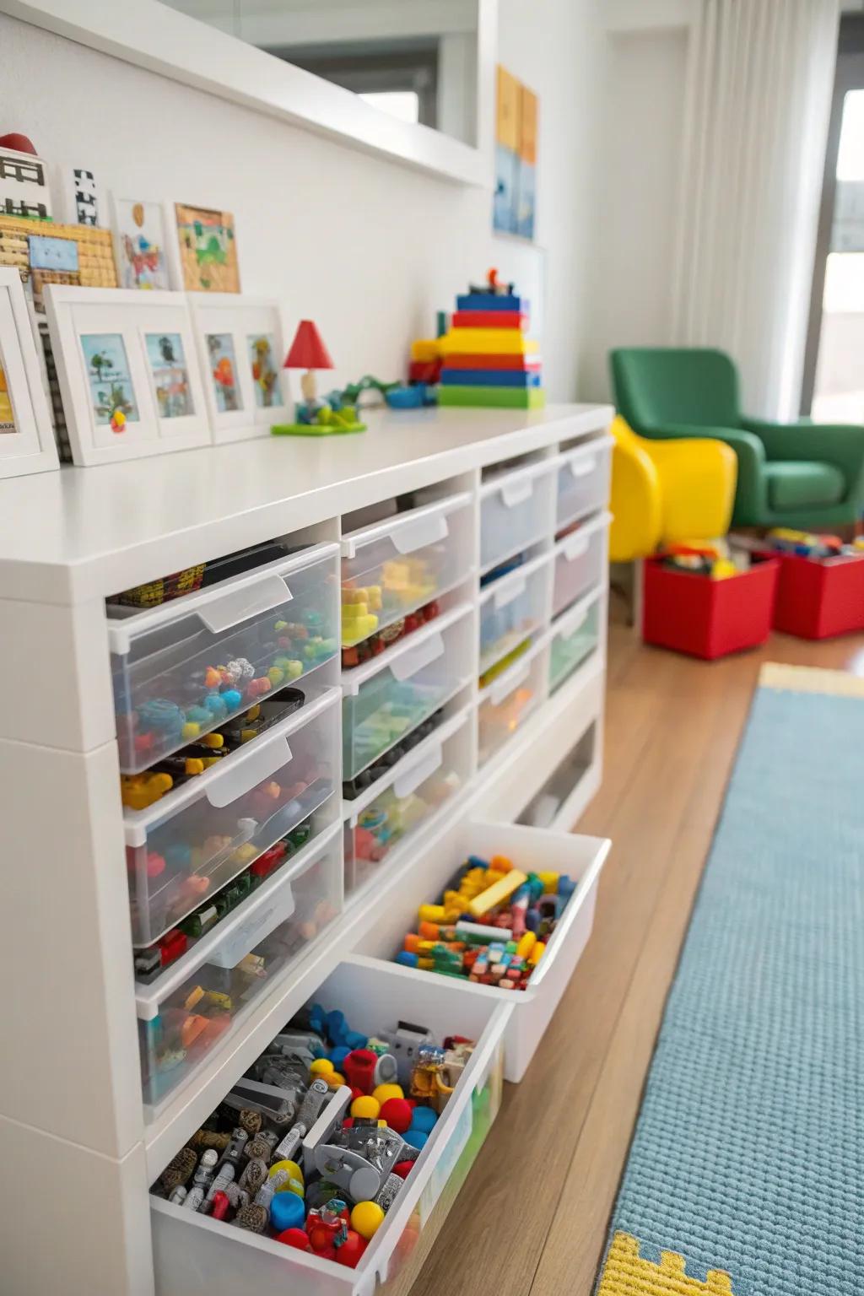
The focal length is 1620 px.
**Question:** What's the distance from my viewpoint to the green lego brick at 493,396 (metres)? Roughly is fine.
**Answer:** 2.9 meters

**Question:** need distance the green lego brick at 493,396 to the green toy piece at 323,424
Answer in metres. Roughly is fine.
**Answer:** 0.5 meters

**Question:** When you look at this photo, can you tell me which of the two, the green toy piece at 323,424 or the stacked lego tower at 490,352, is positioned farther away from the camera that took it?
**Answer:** the stacked lego tower

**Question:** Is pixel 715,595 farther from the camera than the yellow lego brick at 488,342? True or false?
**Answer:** true

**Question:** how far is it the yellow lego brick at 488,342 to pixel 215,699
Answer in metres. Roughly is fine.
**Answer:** 1.3 meters

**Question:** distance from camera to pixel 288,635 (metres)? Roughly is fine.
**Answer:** 2.0 meters

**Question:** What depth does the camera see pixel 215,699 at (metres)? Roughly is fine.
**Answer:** 1.9 meters

